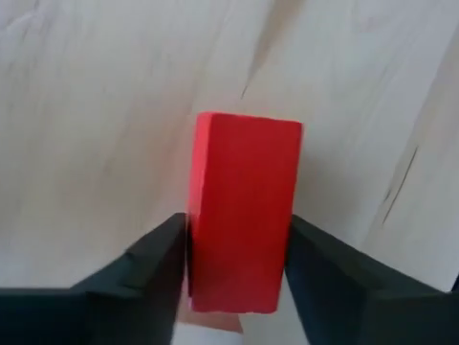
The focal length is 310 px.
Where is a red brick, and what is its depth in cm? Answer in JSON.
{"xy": [241, 225], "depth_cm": 9.2}
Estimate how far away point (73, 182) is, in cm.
11.4
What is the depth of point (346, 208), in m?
0.130
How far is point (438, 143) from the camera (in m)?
0.131
